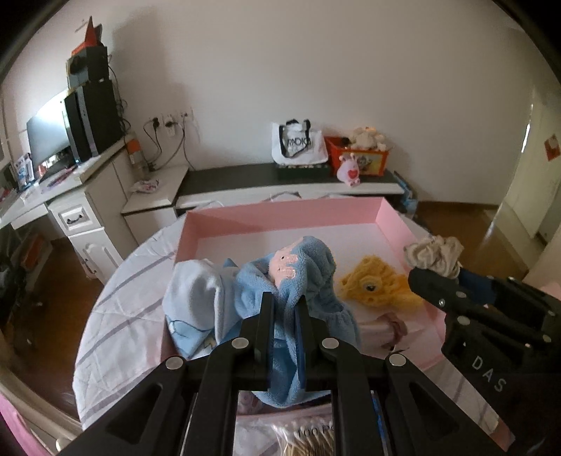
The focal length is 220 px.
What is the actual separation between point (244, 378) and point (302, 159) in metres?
1.20

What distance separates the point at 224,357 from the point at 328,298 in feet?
0.28

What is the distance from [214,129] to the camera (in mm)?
1067

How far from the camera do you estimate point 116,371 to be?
0.710ft

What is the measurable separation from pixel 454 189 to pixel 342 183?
1.39m

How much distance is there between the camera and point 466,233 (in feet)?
5.02

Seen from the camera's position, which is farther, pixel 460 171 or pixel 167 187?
pixel 460 171

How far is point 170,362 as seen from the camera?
0.216ft

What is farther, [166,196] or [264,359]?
[166,196]

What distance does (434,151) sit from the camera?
51.79 inches

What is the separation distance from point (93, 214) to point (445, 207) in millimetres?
2782

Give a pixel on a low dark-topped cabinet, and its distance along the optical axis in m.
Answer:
(245,179), 1.140 m

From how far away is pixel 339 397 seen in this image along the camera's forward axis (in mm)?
54

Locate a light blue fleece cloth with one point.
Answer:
(309,270)

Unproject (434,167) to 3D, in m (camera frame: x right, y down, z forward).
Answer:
(1.217, -0.663, 1.421)

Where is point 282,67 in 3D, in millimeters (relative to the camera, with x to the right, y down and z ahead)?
(-10, -933, 867)

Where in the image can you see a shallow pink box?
(281, 214)

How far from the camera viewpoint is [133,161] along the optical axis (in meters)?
1.08

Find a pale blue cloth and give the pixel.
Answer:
(193, 298)

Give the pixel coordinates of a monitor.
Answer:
(49, 137)

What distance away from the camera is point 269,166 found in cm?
126.3

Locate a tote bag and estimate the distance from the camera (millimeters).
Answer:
(298,144), 1077 millimeters

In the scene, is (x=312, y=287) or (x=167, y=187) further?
(x=167, y=187)
